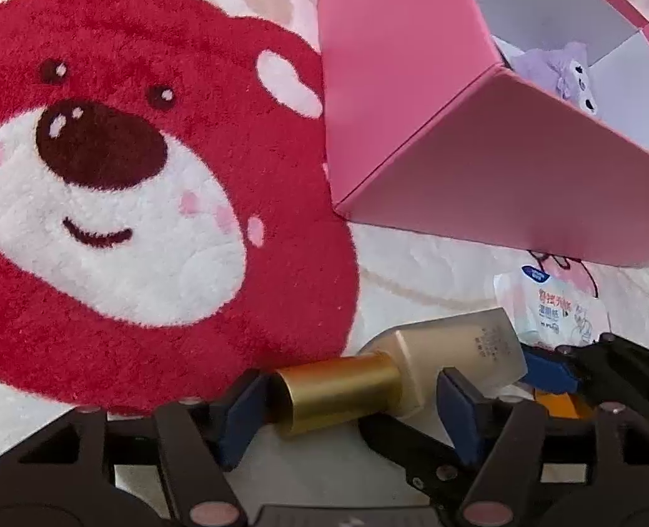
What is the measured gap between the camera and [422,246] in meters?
0.225

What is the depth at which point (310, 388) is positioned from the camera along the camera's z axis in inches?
5.72

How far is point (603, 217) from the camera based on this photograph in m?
0.218

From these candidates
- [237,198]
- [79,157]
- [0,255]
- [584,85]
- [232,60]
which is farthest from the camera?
[584,85]

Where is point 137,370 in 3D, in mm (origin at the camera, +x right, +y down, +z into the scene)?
(-60, 34, 137)

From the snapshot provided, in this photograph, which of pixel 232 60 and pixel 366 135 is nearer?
pixel 366 135

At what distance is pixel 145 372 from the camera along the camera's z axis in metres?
0.138

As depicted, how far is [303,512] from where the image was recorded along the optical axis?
0.061 meters

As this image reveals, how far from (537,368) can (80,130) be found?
8.51 inches

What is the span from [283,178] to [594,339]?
0.193 metres

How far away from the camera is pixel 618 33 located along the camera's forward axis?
1.045ft

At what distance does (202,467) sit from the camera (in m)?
0.074

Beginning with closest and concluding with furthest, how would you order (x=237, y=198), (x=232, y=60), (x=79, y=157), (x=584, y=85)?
1. (x=79, y=157)
2. (x=237, y=198)
3. (x=232, y=60)
4. (x=584, y=85)

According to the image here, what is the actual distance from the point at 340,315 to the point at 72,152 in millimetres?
123

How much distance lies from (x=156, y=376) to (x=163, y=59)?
13.8cm

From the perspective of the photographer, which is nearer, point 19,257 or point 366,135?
point 19,257

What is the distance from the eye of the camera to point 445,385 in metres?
0.134

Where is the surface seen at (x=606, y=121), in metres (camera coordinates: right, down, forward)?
(0.254, -0.131, 0.354)

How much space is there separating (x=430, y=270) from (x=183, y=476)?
0.171 m

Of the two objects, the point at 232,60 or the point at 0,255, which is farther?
the point at 232,60

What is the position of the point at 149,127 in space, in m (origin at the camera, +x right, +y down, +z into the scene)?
(-0.071, -0.054, 0.173)

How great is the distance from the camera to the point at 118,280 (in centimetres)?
14.7

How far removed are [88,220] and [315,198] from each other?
9.7 centimetres
